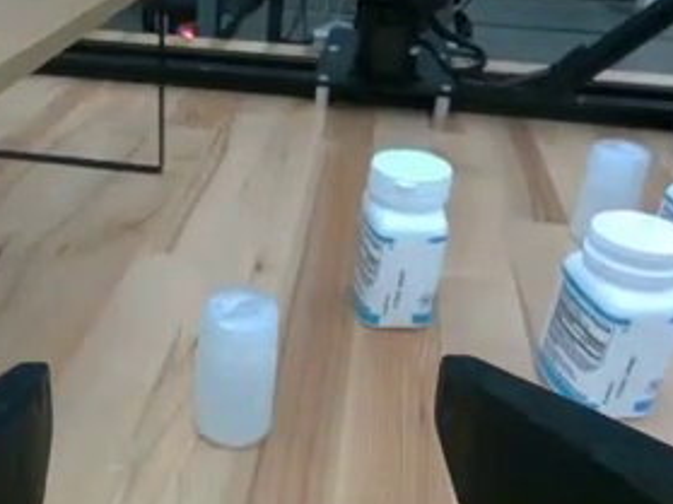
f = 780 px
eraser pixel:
eraser not visible
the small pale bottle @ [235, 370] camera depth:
309 millimetres
